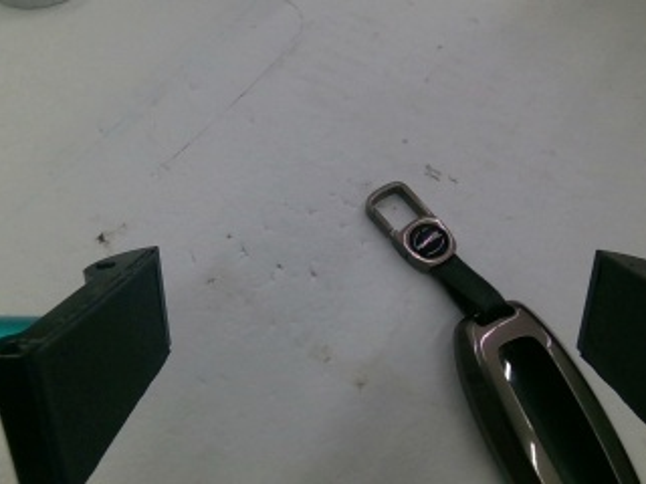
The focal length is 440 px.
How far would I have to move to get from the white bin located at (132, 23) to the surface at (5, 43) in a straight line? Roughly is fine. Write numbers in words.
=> Not found
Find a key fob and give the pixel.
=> (535, 396)
